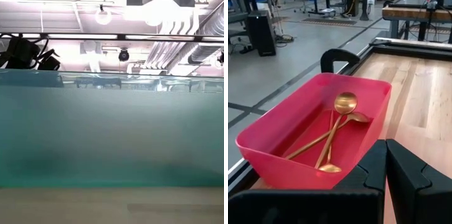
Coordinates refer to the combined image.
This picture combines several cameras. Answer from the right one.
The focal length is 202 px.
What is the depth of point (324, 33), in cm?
413.6
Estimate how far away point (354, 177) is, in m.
0.064
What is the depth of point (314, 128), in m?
0.314
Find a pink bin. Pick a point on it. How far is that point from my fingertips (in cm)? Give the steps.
Where the fingertips would meet: at (387, 149), depth ≈ 11.0 cm
Pink bin: at (303, 140), depth ≈ 29.2 cm
Ahead = object depth - fingertip depth = 29.2 - 11.0 = 18.2 cm
Right of the fingertips ≈ -10.5 cm
Down from the fingertips ≈ 1.9 cm
Total distance = √(ahead² + right² + down²) = √(18.2² + (-10.5)² + 1.9²) = 21.1 cm
